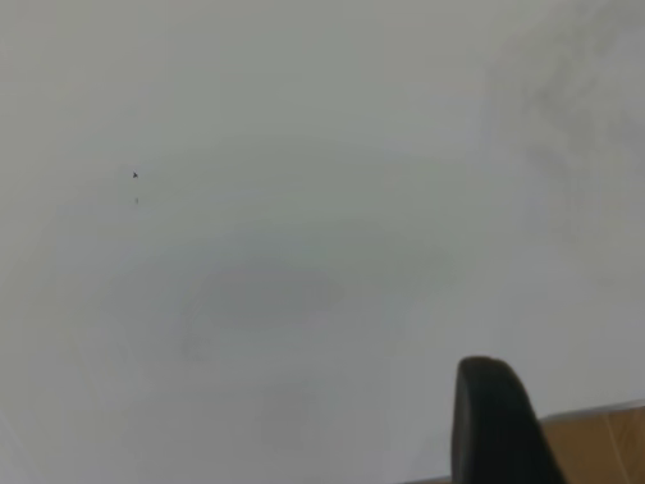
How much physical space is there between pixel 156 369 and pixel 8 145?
0.206m

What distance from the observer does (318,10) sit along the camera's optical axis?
610mm

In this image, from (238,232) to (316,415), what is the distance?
5.32 inches

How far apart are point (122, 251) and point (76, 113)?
121 mm

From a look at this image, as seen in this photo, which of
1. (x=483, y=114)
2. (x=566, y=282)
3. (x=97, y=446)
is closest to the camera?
(x=97, y=446)

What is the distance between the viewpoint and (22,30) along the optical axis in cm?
60.7

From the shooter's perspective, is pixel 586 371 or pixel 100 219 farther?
pixel 100 219

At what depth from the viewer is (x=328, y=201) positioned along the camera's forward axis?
539 mm

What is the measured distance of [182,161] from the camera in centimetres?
55.5

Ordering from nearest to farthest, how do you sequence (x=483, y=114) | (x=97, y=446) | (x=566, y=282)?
(x=97, y=446) → (x=566, y=282) → (x=483, y=114)

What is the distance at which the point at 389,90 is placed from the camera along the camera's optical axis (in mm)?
578

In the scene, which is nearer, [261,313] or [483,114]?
[261,313]

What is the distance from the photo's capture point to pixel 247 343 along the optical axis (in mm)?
497

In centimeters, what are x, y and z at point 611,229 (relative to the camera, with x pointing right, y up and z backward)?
(19.1, 0.8, -52.7)

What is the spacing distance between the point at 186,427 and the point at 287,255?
128mm

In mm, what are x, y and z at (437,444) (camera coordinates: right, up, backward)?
(14, -25, -98)

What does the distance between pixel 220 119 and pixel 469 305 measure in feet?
0.728

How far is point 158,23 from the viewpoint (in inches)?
23.92

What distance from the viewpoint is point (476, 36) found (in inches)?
23.46

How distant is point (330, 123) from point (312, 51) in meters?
0.066

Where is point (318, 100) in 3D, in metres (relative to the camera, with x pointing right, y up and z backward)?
(-0.003, 0.104, -0.575)

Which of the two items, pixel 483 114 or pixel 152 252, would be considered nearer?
pixel 152 252

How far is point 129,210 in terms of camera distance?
1.770ft
